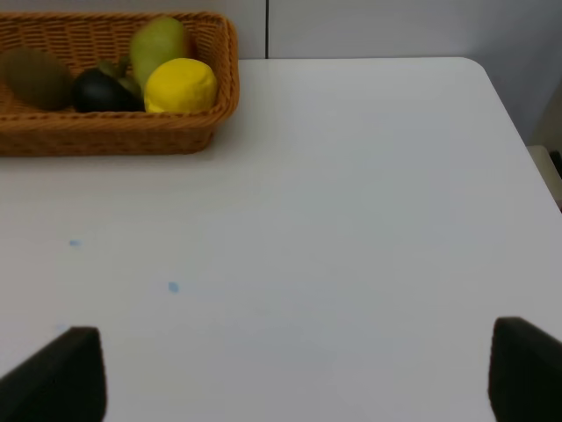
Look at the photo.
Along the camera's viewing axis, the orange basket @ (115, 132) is 19.1 in out.
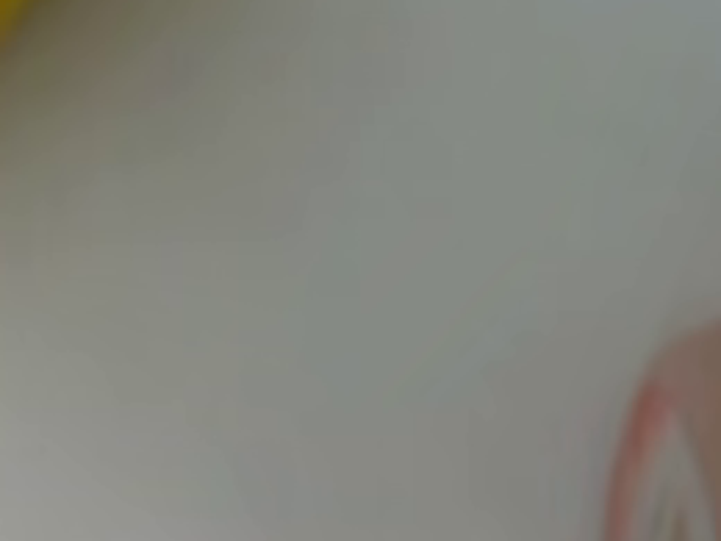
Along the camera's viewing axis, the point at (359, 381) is 6.9 in out.
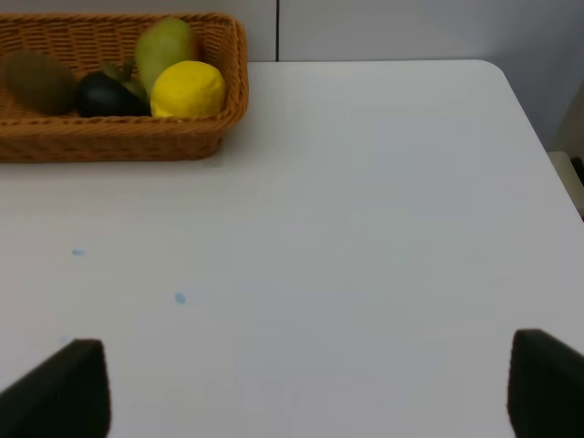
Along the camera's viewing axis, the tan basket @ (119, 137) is 19.1 in out.
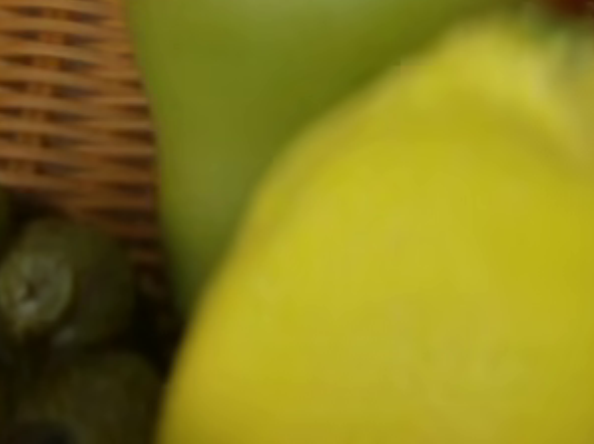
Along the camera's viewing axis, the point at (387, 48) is 6.6 in out.
